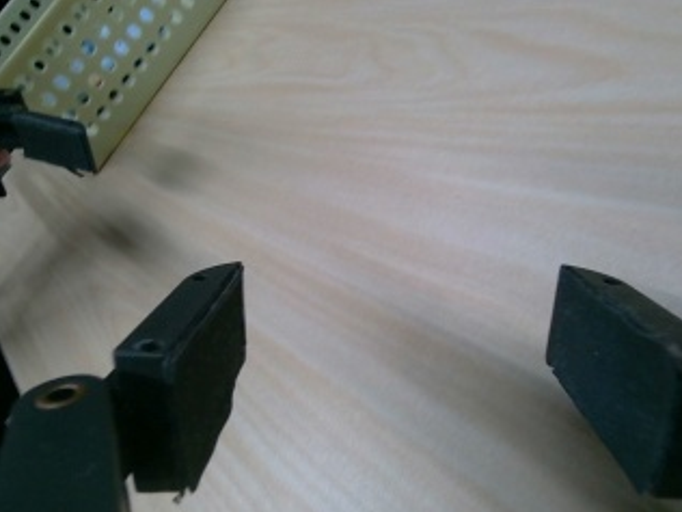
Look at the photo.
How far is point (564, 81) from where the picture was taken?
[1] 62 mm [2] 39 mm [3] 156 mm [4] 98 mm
[3] 156 mm
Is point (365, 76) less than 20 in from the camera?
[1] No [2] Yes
[2] Yes
